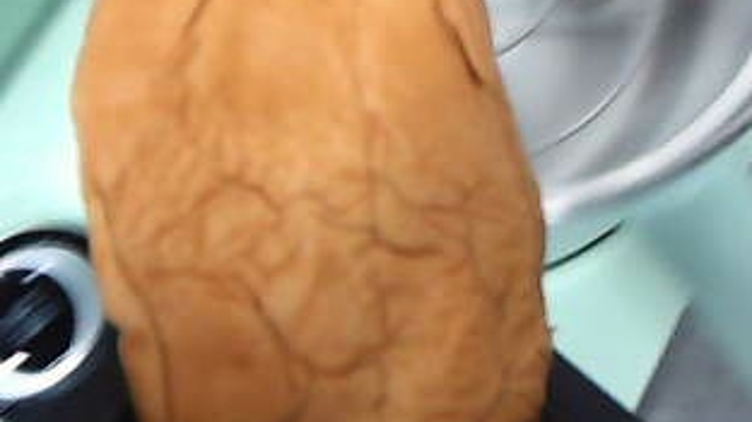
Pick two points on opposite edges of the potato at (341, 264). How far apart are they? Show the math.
Physical size: about 4.5 cm
Endpoints: (104, 308), (542, 228)
Size in the image = sqrt((542 - 104)^2 + (308 - 228)^2) = 445 px
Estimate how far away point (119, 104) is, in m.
0.105
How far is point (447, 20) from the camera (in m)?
0.108
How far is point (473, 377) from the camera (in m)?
0.100
